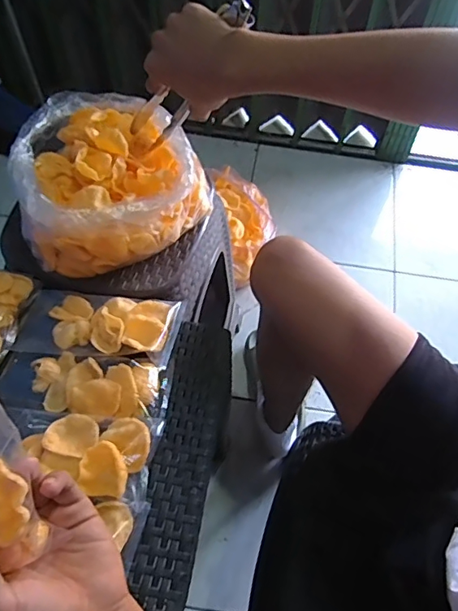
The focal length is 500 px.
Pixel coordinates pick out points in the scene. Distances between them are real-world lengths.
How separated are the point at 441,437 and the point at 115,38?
45.38 inches

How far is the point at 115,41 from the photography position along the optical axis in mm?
1231

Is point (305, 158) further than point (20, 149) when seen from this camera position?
Yes

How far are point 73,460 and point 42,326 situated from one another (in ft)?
0.56

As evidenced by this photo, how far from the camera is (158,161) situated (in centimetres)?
64.4

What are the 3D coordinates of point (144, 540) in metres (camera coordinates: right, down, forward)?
(-0.086, 0.238, 0.500)

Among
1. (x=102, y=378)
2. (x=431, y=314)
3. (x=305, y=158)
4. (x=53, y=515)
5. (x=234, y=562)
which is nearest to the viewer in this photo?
(x=53, y=515)

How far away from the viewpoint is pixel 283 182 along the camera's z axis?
1337 mm

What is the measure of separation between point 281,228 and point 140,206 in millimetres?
717

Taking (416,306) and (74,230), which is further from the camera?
(416,306)

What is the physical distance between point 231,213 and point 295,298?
563 millimetres

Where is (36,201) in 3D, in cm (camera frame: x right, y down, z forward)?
(-21.4, -11.5, 57.1)

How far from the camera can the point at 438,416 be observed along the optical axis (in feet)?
1.77

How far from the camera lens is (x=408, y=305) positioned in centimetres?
120.1

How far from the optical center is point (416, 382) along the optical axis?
21.93 inches

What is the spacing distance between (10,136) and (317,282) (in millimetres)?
1093

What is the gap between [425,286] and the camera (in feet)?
3.97

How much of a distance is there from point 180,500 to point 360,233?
36.95 inches

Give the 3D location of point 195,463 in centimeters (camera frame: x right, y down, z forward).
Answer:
(-3.7, 17.3, 54.2)

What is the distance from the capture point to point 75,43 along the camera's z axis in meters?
1.27

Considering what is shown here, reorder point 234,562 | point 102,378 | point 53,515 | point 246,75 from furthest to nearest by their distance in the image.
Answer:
point 234,562
point 102,378
point 246,75
point 53,515

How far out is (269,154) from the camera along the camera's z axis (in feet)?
4.55

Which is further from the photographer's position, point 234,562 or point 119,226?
point 234,562
